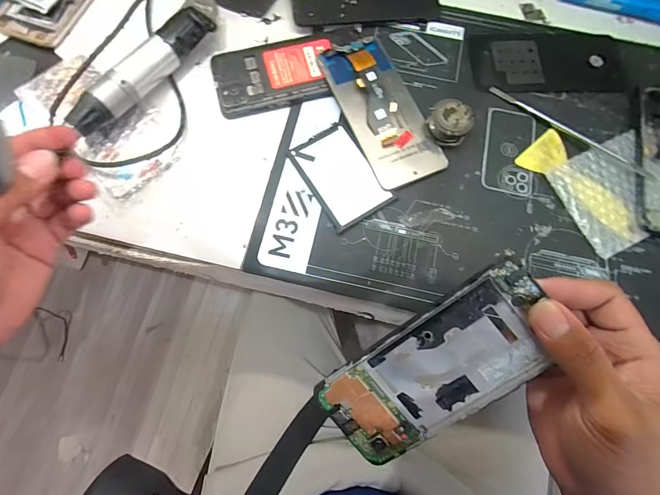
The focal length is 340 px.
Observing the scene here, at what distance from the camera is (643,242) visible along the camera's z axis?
11.93 inches

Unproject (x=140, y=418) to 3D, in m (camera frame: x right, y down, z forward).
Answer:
(-0.548, 0.493, 0.980)

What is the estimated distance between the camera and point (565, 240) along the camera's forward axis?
30.3cm

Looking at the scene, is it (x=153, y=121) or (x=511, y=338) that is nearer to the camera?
(x=511, y=338)

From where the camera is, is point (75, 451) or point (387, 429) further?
point (75, 451)

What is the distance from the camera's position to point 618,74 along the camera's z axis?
35.2 cm

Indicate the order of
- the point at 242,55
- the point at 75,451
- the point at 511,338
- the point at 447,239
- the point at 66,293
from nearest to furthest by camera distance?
the point at 511,338 < the point at 447,239 < the point at 242,55 < the point at 75,451 < the point at 66,293

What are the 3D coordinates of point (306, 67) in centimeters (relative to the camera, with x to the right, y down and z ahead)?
(-2.3, -17.8, 33.7)

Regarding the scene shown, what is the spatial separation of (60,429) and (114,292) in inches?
15.72

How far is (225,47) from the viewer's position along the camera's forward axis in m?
0.355

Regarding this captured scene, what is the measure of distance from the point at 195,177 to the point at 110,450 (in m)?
1.021

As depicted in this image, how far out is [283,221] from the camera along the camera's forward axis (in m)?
0.300

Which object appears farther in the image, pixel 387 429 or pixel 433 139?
pixel 433 139

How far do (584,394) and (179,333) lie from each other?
3.523ft

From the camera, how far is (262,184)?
31.5 centimetres

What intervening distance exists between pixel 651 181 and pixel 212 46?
44.2cm

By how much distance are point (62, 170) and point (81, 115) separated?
0.120 metres

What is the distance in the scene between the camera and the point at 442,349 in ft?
0.718

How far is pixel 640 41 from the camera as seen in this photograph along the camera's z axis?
37.0 centimetres

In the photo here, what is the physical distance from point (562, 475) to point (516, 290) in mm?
124

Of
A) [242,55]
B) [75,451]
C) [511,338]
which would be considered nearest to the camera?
[511,338]

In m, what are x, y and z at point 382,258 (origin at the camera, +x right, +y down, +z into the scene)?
(0.045, 0.009, 0.295)

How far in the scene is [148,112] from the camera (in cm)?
32.5
